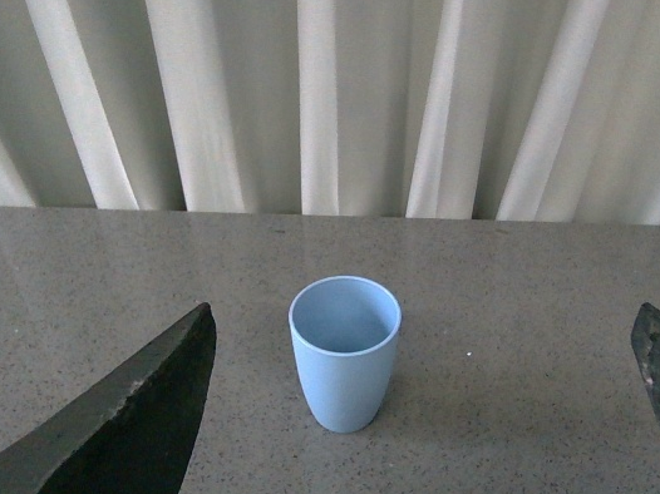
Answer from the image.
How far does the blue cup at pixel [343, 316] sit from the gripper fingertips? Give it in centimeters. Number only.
30.2

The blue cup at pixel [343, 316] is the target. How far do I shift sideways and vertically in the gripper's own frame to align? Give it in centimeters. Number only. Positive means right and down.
(-3.1, 19.8)

